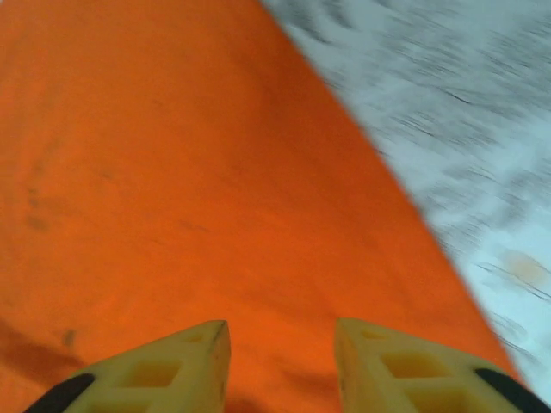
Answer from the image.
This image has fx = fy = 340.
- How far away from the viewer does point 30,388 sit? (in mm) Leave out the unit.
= 305
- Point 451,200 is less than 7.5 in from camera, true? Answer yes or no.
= Yes.
